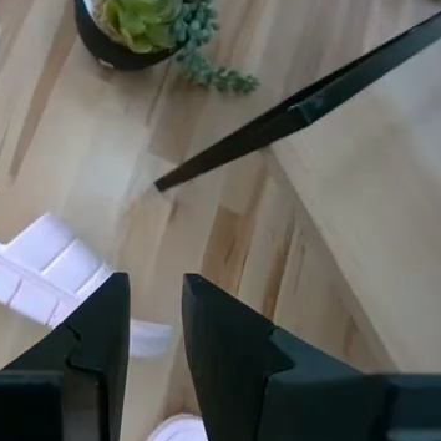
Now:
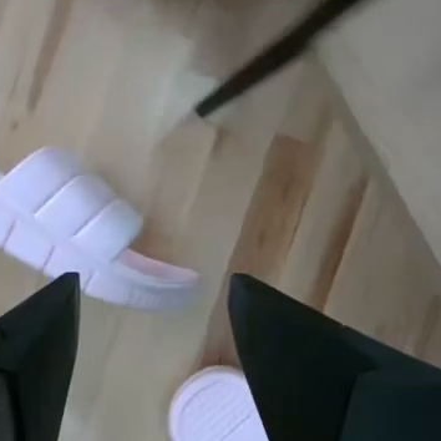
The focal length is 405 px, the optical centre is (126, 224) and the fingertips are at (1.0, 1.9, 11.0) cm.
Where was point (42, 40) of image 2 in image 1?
[24, 119]
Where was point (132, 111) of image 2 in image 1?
[102, 184]
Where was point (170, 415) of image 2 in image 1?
out of view
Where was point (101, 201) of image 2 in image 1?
[97, 260]
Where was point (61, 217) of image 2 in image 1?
[65, 275]
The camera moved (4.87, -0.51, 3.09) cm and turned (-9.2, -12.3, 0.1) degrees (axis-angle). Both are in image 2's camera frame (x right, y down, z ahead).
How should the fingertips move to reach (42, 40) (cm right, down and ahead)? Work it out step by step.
Match in image 1: (24, 119)
Lens distortion: small
With the camera's turn undone = (24, 119) rotated by (9.2, 12.3, -0.1) degrees = (110, 50)
Parallax in x = 110 − 42 = 68 px
Pixels from centre = 110 − 126 = -16 px
Depth = (focal length × move right − pixels from centre × move ahead) / parallax = (405 × 4.87 − (-16) × 3.09) / 68 = (1972.35 − (-49.44)) / 68 = 2021.79 / 68 = 29.7 cm
Right of the camera = (x − centre x) × depth / focal length = (42 − 126) × 29.7 / 405 = -6.2 cm
Down from the camera = (y − centre y) × depth / focal length = (40 − 224) × 29.7 / 405 = -13.5 cm
From the fingertips = (right, down, depth) − fingertips = (-6.2, -13.5, 29.7) − (1.0, 1.9, 11.0) = (-7.2, -15.4, 18.7) cm
Between the fingers? no
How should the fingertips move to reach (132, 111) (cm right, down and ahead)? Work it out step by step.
Match in image 1: (102, 184)
Lens distortion: small
With the camera's turn undone = (102, 184) rotated by (9.2, 12.3, -0.1) degrees = (190, 116)
Parallax in x = 190 − 132 = 58 px
Pixels from centre = 190 − 126 = 64 px
Depth = (focal length × move right − pixels from centre × move ahead) / parallax = (405 × 4.87 − 64 × 3.09) / 58 = (1972.35 − 197.76) / 58 = 1774.59 / 58 = 30.6 cm
Right of the camera = (x − centre x) × depth / focal length = (132 − 126) × 30.6 / 405 = 0.5 cm
Down from the camera = (y − centre y) × depth / focal length = (111 − 224) × 30.6 / 405 = -8.5 cm
From the fingertips = (right, down, depth) − fingertips = (0.5, -8.5, 30.6) − (1.0, 1.9, 11.0) = (-0.5, -10.4, 19.6) cm
Between the fingers? no
